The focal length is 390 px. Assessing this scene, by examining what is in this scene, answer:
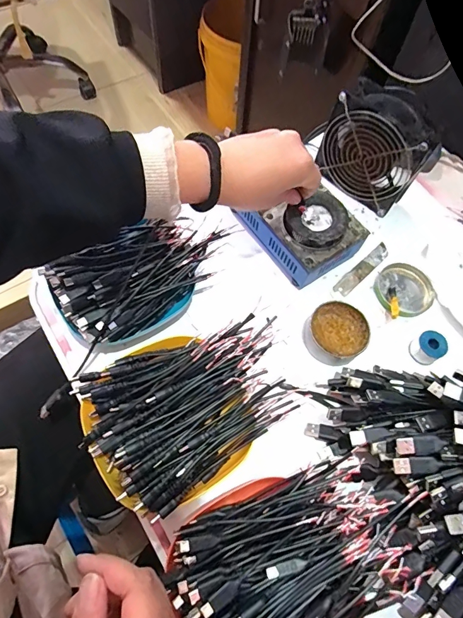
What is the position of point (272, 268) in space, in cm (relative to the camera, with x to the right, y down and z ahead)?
(4.8, -4.7, 45.4)

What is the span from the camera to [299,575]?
0.28 metres

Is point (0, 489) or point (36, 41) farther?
point (36, 41)

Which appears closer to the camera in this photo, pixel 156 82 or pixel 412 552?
pixel 412 552

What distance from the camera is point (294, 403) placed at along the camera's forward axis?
1.183 feet

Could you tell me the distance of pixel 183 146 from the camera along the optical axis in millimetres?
320

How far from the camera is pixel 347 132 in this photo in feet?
1.51

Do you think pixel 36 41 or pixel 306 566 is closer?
pixel 306 566

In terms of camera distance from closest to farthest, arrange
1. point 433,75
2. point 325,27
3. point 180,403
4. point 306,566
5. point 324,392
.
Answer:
point 306,566 < point 180,403 < point 324,392 < point 433,75 < point 325,27

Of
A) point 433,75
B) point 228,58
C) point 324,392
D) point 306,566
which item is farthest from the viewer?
point 228,58

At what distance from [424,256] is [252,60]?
0.66 metres

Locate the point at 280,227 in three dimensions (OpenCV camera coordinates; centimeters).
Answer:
(5.4, -9.0, 43.3)

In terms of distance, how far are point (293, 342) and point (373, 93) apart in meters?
0.30

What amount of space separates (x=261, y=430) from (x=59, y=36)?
1.84m

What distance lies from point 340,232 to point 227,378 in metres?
0.20

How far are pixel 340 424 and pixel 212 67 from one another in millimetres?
1132

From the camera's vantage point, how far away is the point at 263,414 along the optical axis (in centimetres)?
35.0

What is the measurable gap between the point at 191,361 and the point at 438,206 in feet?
1.33

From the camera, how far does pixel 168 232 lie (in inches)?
16.39

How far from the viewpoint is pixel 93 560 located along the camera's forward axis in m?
0.23

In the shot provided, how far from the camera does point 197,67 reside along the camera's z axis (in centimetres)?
128.3

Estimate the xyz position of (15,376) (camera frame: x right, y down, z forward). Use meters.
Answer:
(-0.253, 0.079, 0.455)

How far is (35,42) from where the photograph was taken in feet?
4.46
